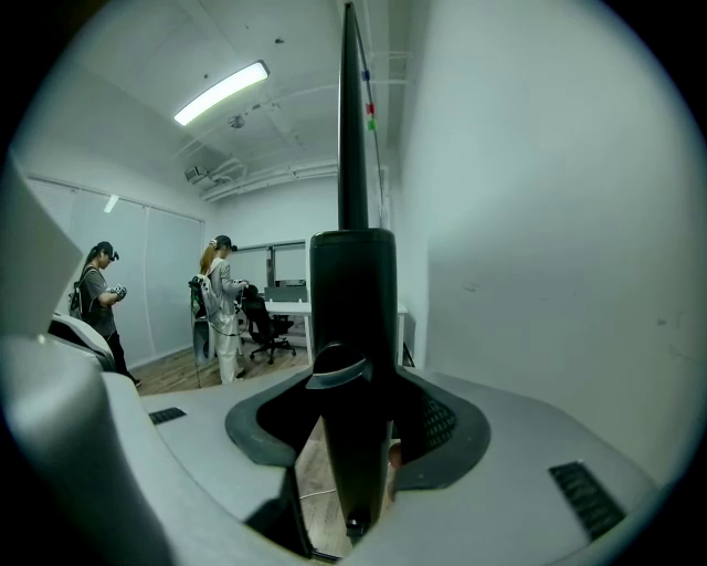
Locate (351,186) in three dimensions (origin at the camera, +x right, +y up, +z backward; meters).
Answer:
(-0.002, 0.052, -0.083)

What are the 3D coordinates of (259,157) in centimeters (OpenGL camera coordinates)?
(-184.1, 240.4, -250.3)

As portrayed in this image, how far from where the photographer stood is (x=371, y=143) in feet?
7.488

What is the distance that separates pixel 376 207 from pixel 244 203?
8.277 ft

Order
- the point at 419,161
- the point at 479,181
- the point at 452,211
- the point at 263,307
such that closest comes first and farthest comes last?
the point at 479,181, the point at 452,211, the point at 419,161, the point at 263,307

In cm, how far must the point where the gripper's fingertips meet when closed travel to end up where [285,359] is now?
246.2

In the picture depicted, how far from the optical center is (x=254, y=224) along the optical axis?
273.2cm

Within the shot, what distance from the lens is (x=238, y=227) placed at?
2784 mm

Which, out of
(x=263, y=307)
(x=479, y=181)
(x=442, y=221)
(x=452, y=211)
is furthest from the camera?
(x=263, y=307)

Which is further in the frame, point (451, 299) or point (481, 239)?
point (451, 299)

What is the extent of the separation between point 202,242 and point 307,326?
2.920 meters

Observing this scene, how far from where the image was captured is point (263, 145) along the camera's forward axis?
89.49 inches

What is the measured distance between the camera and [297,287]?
8.339 feet

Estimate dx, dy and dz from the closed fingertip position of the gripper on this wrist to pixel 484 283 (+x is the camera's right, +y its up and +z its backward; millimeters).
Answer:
(572, 48, -515)

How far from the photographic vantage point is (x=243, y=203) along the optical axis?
2.738m

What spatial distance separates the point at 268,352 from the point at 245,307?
864mm

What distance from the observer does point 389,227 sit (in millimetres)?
2420

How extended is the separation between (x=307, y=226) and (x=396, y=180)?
162.2 cm

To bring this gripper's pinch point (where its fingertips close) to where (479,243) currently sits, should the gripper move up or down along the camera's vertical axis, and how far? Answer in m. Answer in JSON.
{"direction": "up", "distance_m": 0.228}

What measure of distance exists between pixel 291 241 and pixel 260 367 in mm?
1957

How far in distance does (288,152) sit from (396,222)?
2.376 meters

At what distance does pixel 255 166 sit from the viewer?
267.2cm

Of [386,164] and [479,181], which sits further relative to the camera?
[386,164]

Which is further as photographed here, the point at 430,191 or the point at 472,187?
the point at 430,191

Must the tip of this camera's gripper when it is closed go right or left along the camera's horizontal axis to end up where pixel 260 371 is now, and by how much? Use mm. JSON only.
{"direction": "left", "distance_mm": 1189}

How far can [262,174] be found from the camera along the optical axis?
2269 millimetres

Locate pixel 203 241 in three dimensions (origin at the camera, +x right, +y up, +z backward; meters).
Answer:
(-3.058, 0.830, -2.648)
